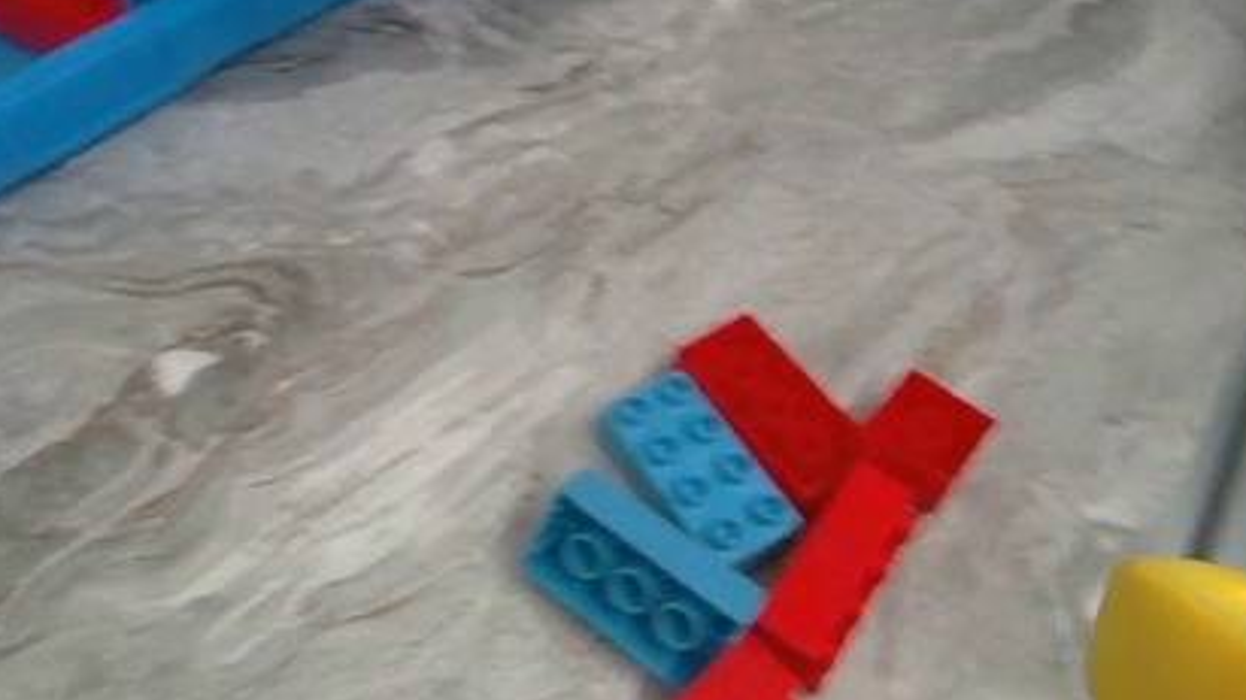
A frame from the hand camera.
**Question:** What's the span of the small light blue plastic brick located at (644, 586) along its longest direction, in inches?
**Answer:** about 2.4 in

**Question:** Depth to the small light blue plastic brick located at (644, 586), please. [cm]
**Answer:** about 34.0 cm

